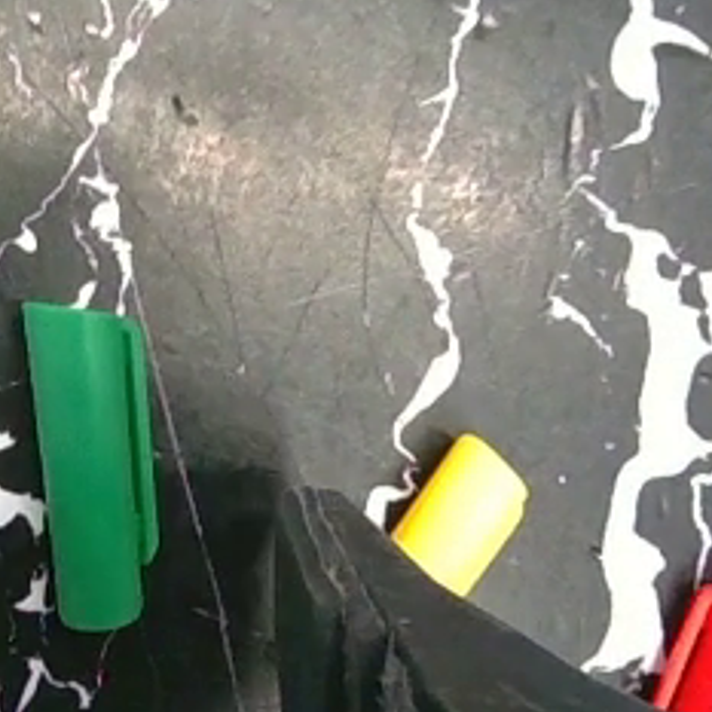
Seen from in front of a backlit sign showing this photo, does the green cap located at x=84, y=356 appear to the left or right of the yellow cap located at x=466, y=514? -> left
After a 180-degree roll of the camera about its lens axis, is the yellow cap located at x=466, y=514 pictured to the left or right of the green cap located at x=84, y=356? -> left
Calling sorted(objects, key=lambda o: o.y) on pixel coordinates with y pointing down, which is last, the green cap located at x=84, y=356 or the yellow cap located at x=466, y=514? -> the yellow cap
